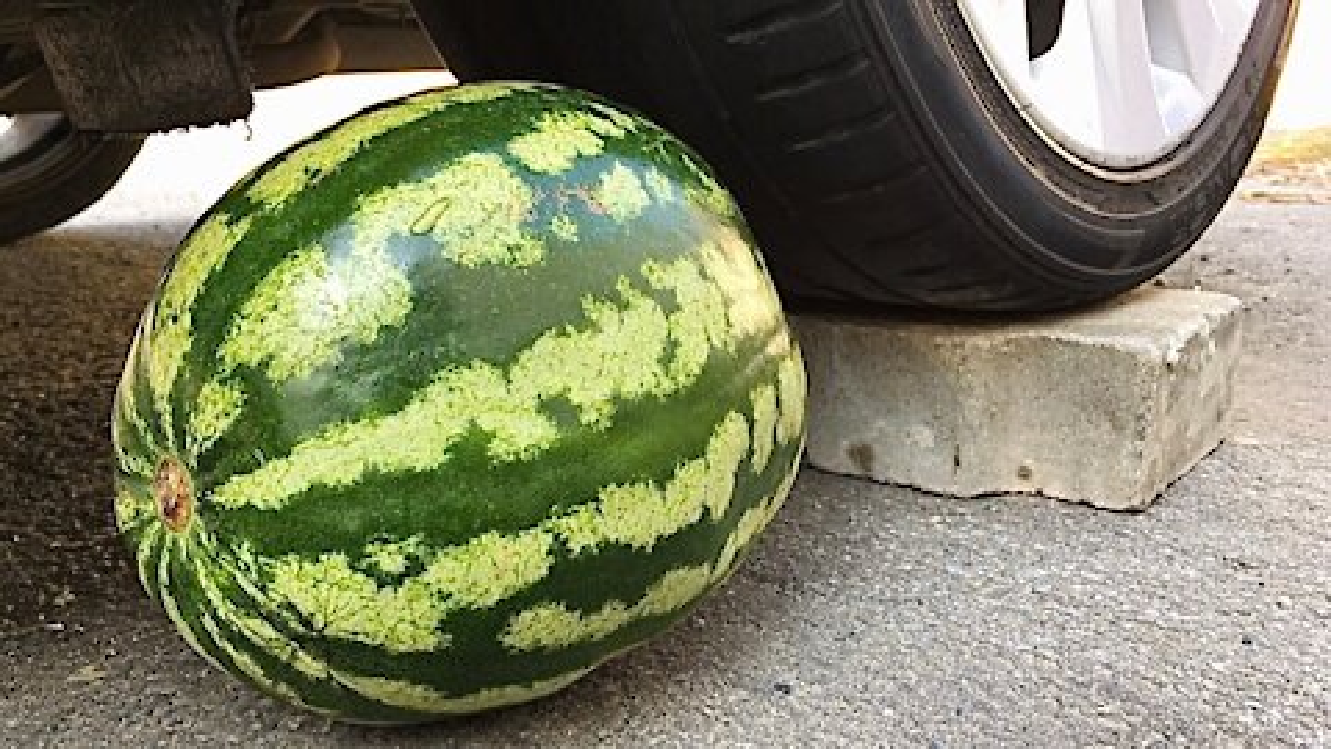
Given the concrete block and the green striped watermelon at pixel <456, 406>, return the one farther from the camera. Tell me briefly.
The concrete block is deeper.
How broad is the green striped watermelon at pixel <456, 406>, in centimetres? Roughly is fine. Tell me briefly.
24 centimeters
